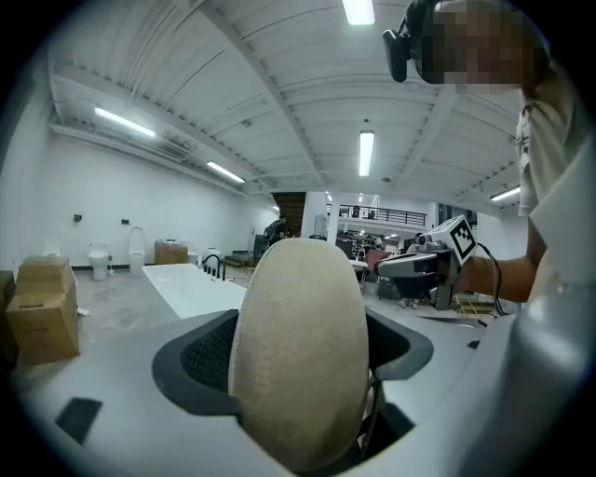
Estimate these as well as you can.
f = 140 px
Determine whether point (x=177, y=209) or point (x=337, y=119) is closer to the camera.

Point (x=337, y=119).

Distance from point (x=337, y=119) to point (x=389, y=168)?

1.69 m.

If I drew a straight line from point (x=337, y=124) to point (x=176, y=215), how long would it be?

4.31 m.

